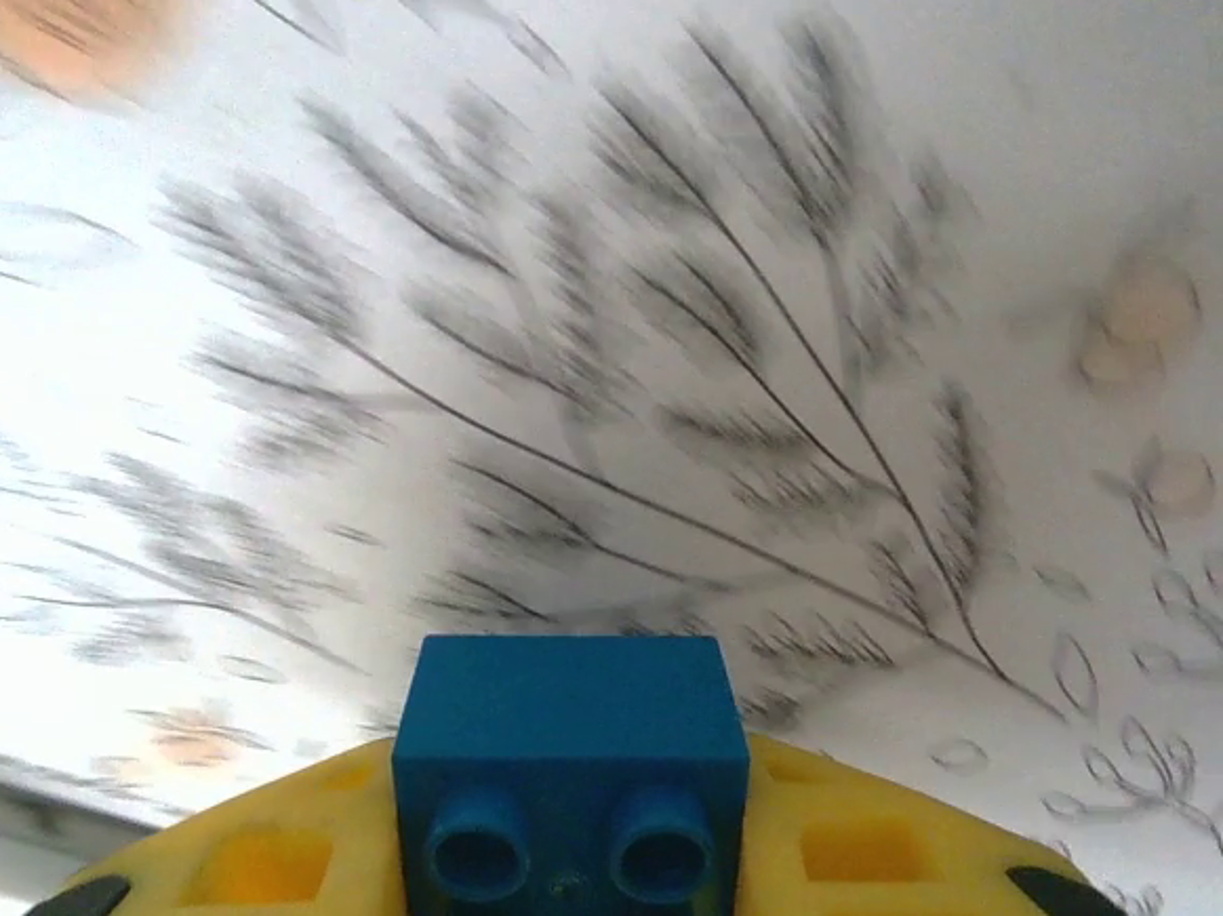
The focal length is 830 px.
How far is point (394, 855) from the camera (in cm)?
6.8
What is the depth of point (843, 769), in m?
0.079
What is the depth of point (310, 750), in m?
0.117
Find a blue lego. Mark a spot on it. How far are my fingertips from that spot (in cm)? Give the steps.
Where the fingertips would meet: pixel (566, 782), depth ≈ 9.3 cm
Blue lego: pixel (575, 769), depth ≈ 7.4 cm
Forward = object depth - fingertip depth = 7.4 - 9.3 = -1.9 cm
Right of the fingertips ≈ 0.1 cm
Down from the fingertips ≈ -0.9 cm
Total distance = √(forward² + right² + down²) = √((-1.9)² + 0.1² + (-0.9)²) = 2.1 cm
